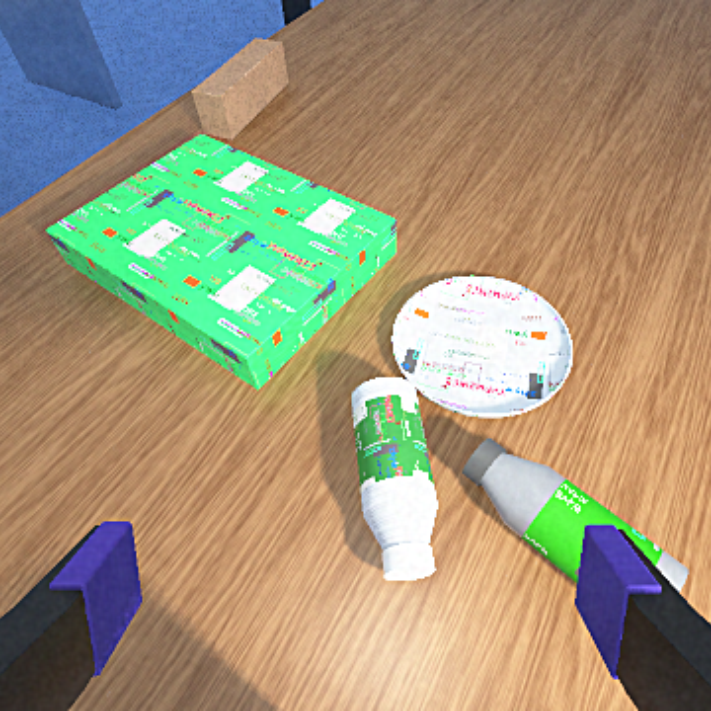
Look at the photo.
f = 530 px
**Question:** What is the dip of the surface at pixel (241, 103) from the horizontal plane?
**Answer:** 90 degrees.

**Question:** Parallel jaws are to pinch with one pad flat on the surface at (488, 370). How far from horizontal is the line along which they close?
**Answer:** 90 degrees.

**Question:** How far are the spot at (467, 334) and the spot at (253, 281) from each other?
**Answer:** 18 cm.

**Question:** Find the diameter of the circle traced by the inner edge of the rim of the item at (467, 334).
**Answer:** 14 cm.

